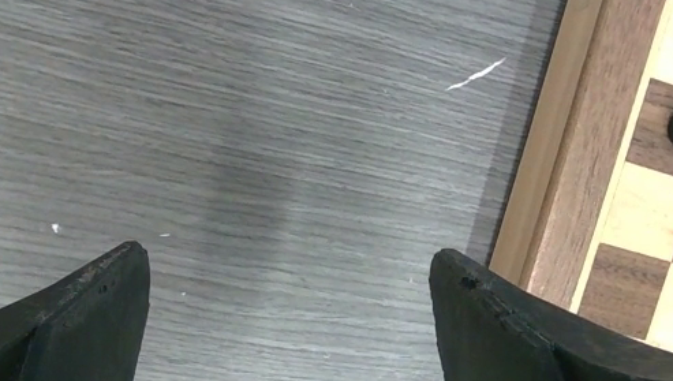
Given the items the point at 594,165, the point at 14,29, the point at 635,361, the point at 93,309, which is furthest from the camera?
the point at 594,165

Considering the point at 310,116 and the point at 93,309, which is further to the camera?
the point at 310,116

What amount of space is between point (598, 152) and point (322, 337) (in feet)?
0.383

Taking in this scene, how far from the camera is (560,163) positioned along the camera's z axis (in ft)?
0.676

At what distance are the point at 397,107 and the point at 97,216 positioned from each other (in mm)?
113

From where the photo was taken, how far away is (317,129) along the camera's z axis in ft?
0.691

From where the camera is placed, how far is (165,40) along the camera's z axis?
0.196m

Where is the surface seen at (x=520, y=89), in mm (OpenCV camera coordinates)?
(69, -38, 227)

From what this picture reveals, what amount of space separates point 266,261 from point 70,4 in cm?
10.9

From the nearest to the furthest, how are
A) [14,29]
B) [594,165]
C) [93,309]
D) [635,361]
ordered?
[635,361] < [93,309] < [14,29] < [594,165]

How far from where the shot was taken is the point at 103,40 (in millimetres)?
191

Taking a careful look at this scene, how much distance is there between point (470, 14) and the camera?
21.9 centimetres

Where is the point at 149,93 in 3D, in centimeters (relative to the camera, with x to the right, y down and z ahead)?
(-6.4, -3.3, 19.6)

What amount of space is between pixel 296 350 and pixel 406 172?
7.7 centimetres

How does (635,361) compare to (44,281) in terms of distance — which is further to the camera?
(44,281)

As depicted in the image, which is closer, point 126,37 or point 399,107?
point 126,37

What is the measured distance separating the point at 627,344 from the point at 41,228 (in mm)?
176

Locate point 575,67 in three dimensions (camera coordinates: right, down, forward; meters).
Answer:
(0.083, -0.043, 0.210)

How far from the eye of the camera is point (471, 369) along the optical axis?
4.57 inches

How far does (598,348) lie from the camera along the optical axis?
8.4 cm

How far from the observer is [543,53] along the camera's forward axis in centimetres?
22.7

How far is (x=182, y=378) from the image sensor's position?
209mm

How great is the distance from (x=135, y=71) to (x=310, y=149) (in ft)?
0.215
